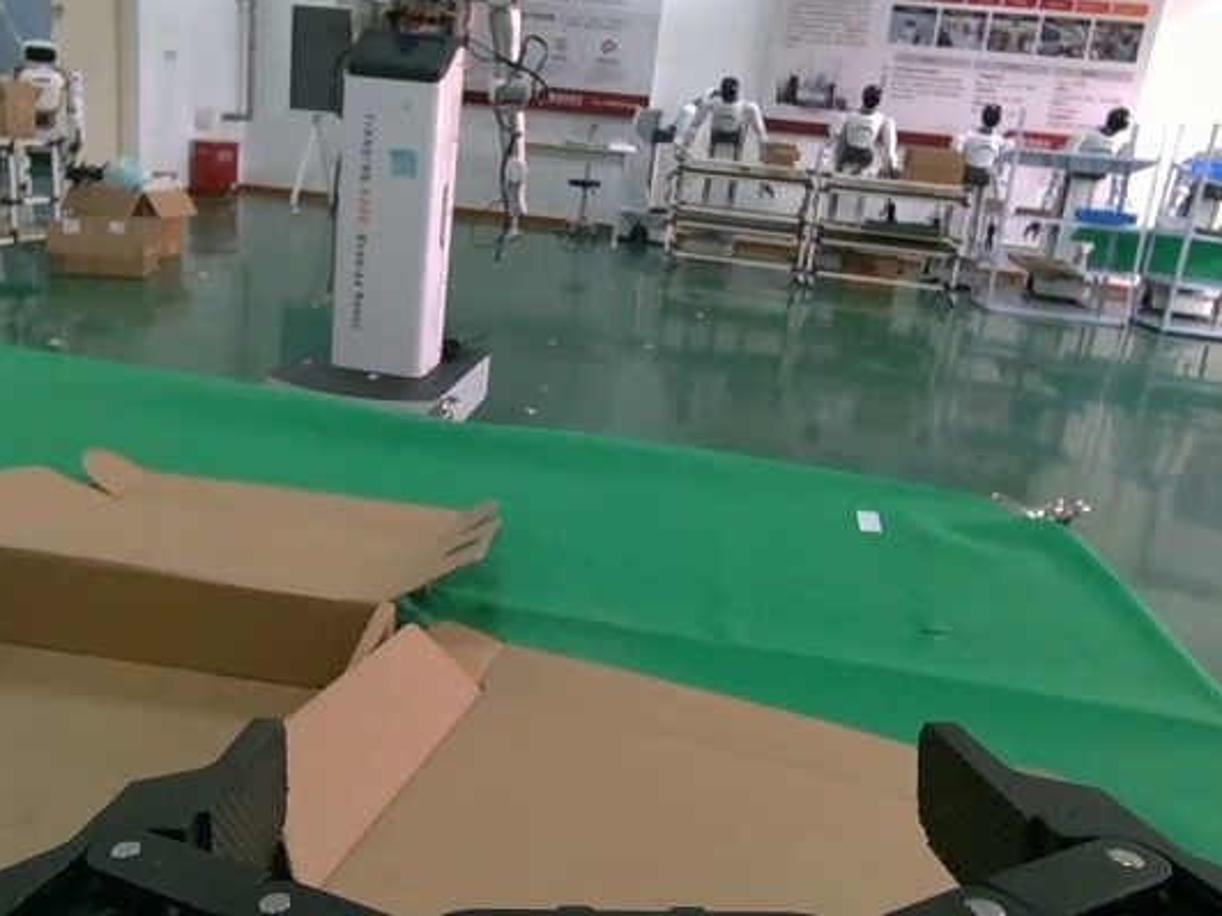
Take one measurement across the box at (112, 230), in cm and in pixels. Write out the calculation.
Physical size ≈ 68.5 cm
Opposite edges: (47, 227), (182, 235)
Apparent size = √((182 − 47)² + (235 − 227)²) = 135 px
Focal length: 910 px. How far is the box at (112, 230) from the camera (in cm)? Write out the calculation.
Depth = focal length × physical size ÷ apparent size = 910 × 68.5 ÷ 135 = 461.7 cm
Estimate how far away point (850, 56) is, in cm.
619.7
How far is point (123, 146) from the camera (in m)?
6.221
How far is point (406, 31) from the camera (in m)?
2.522
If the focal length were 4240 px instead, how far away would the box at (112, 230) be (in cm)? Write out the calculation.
Depth = focal length × physical size ÷ apparent size = 4240 × 68.5 ÷ 135 = 2151.4 cm
